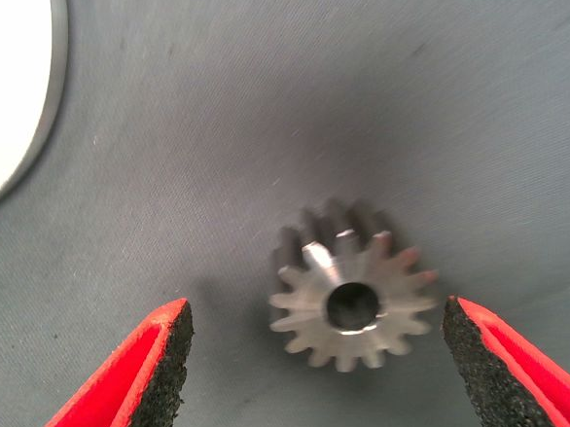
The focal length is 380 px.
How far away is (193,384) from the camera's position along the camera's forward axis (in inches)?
5.34

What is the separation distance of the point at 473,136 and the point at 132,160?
96mm

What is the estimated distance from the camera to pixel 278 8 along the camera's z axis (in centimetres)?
9.4

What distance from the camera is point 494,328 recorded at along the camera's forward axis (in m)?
0.080

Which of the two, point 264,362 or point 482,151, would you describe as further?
point 264,362

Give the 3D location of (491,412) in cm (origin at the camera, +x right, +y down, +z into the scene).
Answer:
(4.2, 4.1, 7.5)

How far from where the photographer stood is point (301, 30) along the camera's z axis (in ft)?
0.314

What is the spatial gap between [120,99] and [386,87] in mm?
71

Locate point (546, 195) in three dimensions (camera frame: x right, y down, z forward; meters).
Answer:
(0.079, -0.006, 0.112)

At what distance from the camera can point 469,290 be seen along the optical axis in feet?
0.403

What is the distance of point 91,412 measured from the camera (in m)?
0.064

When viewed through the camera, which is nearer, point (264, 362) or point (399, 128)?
point (399, 128)

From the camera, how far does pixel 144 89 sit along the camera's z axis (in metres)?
0.099

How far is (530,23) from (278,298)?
9.5 cm

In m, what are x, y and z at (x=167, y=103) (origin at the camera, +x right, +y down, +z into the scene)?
(-0.031, -0.029, 0.101)

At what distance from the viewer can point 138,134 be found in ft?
0.338

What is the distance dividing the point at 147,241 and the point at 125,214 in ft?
0.034

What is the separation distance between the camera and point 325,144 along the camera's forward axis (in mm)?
106

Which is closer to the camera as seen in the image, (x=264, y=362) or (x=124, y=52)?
(x=124, y=52)

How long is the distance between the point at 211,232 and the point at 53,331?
0.067m

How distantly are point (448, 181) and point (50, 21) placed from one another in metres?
0.113
